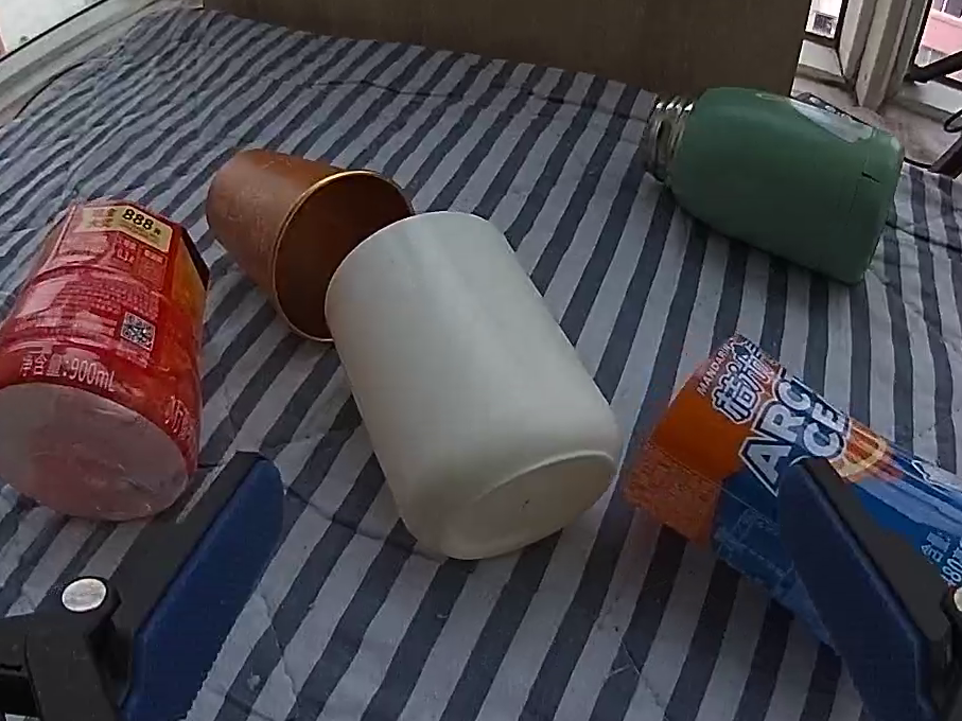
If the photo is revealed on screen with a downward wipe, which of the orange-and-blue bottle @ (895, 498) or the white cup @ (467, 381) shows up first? The white cup
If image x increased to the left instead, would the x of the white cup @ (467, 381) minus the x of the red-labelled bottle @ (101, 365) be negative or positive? Negative
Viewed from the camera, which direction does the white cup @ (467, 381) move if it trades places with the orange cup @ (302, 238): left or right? Left
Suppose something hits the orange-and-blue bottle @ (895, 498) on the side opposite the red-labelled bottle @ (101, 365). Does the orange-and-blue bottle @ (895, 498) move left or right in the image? Left
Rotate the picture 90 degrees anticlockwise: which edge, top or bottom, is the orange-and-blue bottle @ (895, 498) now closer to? Top
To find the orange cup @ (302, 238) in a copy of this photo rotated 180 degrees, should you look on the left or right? Right
